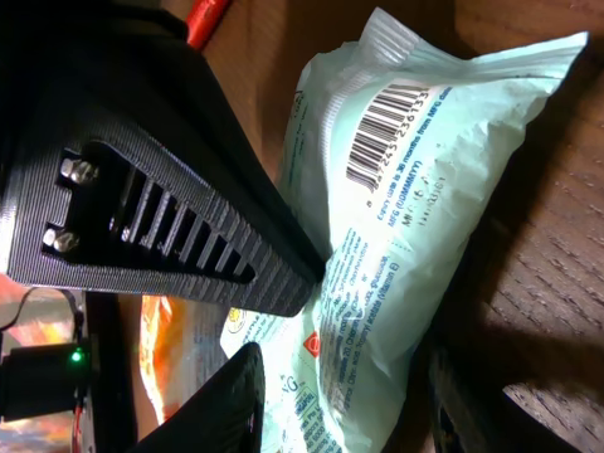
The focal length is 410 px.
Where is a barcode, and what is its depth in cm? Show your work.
Pixel: (391, 105)
Edge pixels: (355, 182), (404, 84)
Size in the image = sqrt((404 - 355)^2 + (182 - 84)^2) = 110 px
Real size ≈ 2.3 cm
Distance = focal length * real size / size in the image = 410 * 2.3 / 110 = 8.6 cm
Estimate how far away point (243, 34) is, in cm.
20.4
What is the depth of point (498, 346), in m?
0.084
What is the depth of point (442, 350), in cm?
8.4
